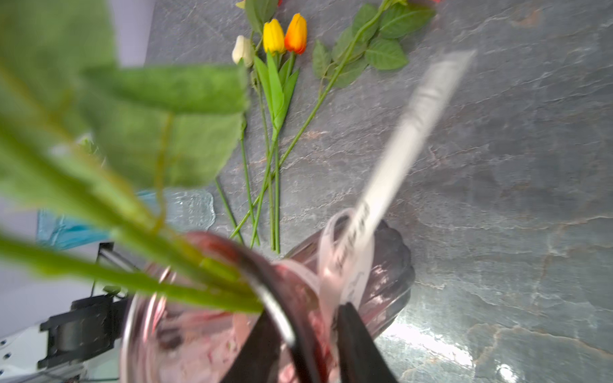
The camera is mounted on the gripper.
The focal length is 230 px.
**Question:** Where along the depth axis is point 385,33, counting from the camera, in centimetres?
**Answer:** 26.1 centimetres

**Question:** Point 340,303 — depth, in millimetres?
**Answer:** 93 millimetres

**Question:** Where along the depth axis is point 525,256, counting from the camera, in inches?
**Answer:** 7.8 inches

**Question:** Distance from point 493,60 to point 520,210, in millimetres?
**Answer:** 138 millimetres

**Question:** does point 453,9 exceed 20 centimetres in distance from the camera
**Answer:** Yes

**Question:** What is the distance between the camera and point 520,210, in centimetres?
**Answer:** 20.2 centimetres

